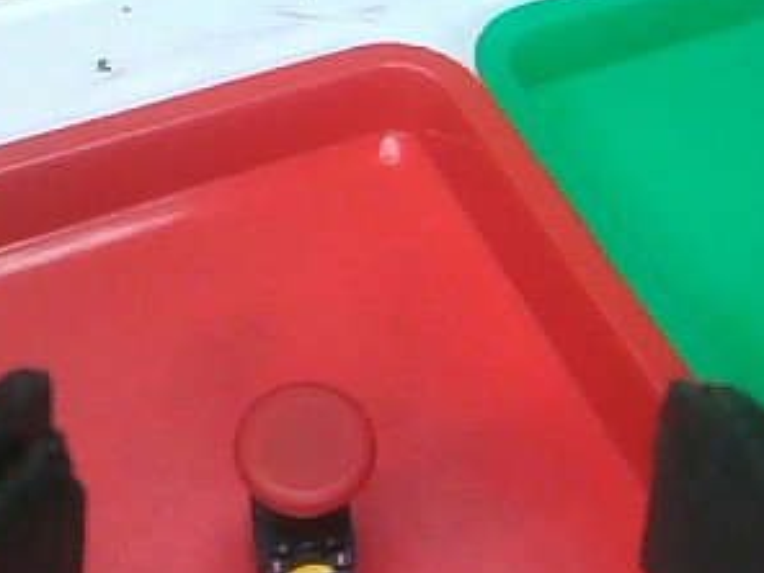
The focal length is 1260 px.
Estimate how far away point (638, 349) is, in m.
0.421
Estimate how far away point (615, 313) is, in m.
0.430
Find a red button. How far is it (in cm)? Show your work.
Pixel: (303, 437)
Opposite edges: (242, 470), (369, 427)
Size in pixels = sqrt((369 - 242)^2 + (470 - 427)^2) = 134 px
True size: about 3.6 cm
Depth = focal length * true size / size in pixels = 1260 * 3.6 / 134 = 33.9 cm
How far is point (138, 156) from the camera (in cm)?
47.2
